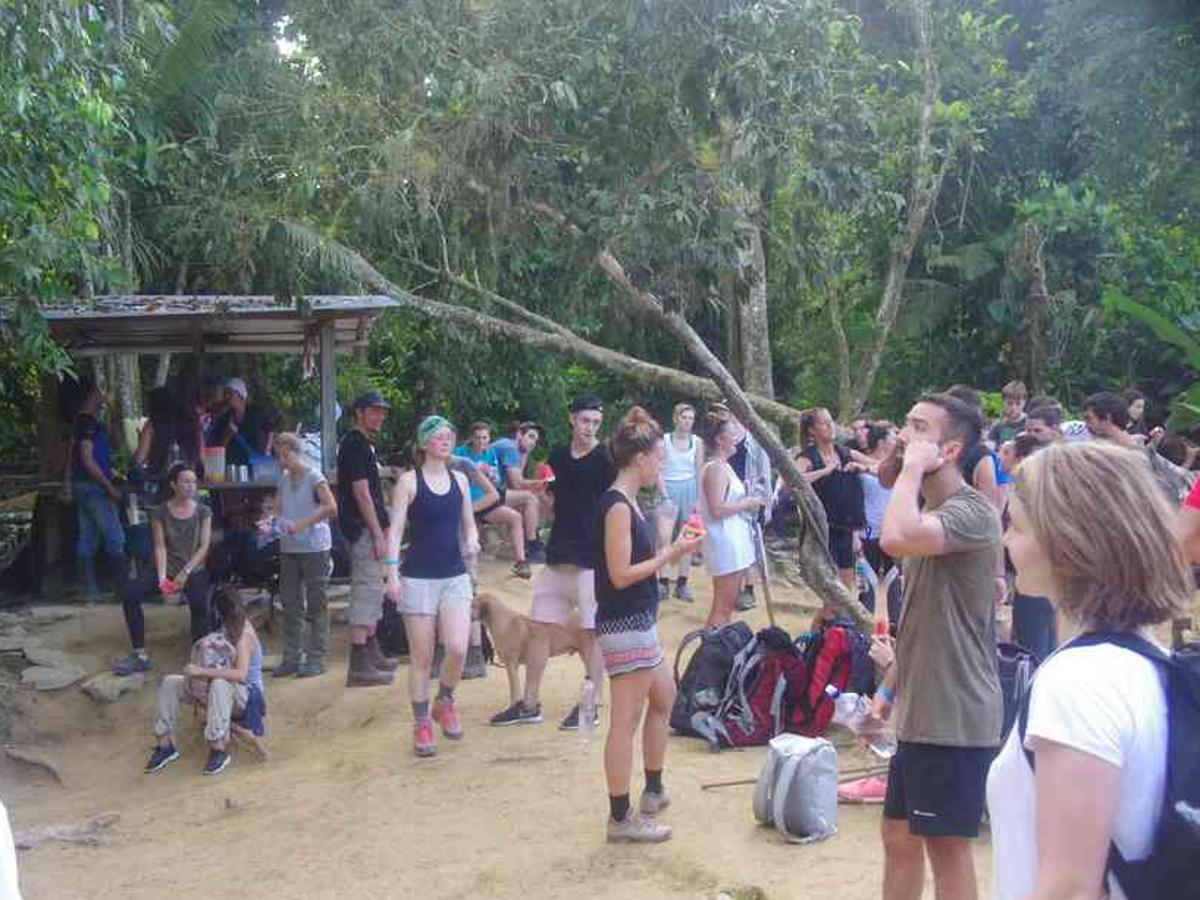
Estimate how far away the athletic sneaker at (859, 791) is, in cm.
735.0
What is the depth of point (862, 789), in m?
7.297
